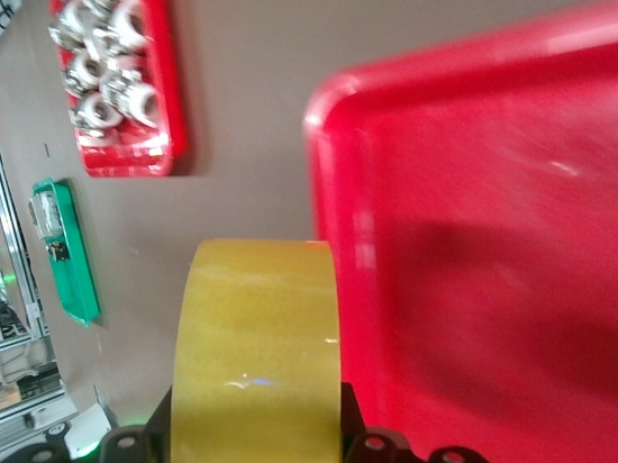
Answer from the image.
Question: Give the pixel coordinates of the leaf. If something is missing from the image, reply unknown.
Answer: unknown

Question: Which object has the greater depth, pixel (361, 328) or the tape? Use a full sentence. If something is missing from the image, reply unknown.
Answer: Of pixel (361, 328) and the tape, the one with the larger depth is pixel (361, 328).

